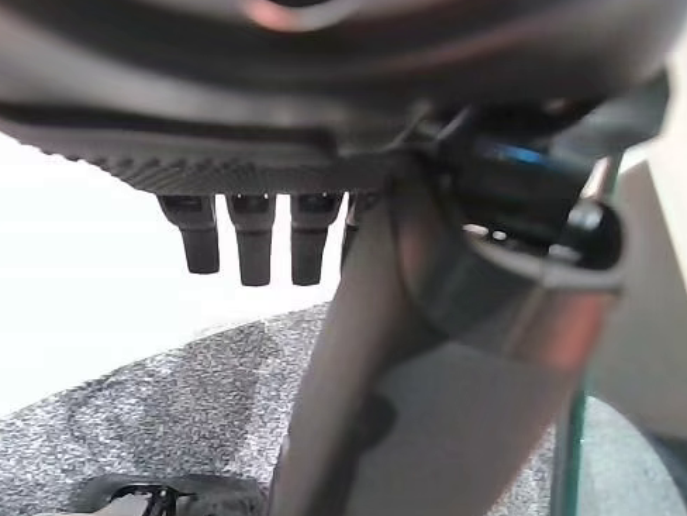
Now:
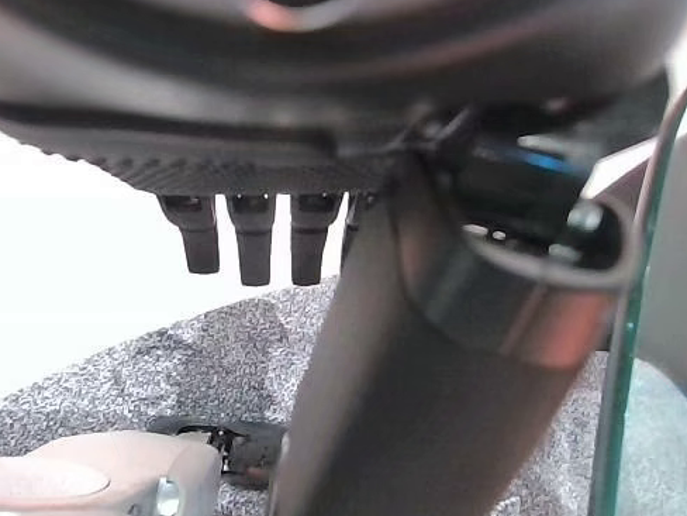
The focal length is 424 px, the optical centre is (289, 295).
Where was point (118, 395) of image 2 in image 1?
[50, 453]
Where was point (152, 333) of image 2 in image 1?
[92, 381]
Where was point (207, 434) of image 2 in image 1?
[147, 498]
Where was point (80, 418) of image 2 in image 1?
[6, 481]
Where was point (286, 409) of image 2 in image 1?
[239, 460]
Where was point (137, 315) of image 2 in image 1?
[74, 361]
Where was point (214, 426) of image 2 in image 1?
[156, 485]
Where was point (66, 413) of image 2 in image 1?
out of view
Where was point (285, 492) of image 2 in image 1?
on the gripper
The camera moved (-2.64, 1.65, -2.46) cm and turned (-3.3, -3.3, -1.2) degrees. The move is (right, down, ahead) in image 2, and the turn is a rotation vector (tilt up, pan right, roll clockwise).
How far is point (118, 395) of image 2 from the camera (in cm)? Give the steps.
Match in image 1: (50, 453)
Lens distortion: small
With the camera's turn undone = (50, 453) rotated by (3.3, 3.3, 1.2) degrees = (82, 417)
Shift in x = 82 − 118 = -36 px
Pixels from centre = 82 − 289 = -207 px
Depth = (focal length × move right − pixels from centre × move ahead) ÷ shift = (424 × (-2.64) − (-207) × (-2.46)) ÷ (-36) = (-1119.36 − 509.22) ÷ (-36) = -1628.58 ÷ (-36) = 45.2 cm
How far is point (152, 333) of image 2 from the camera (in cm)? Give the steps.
Match in image 1: (92, 381)
Lens distortion: small
With the camera's turn undone = (92, 381) rotated by (3.3, 3.3, 1.2) degrees = (121, 350)
Shift in x = 121 − 152 = -31 px
Pixels from centre = 121 − 289 = -168 px
Depth = (focal length × move right − pixels from centre × move ahead) ÷ shift = (424 × (-2.64) − (-168) × (-2.46)) ÷ (-31) = (-1119.36 − 413.28) ÷ (-31) = -1532.64 ÷ (-31) = 49.4 cm
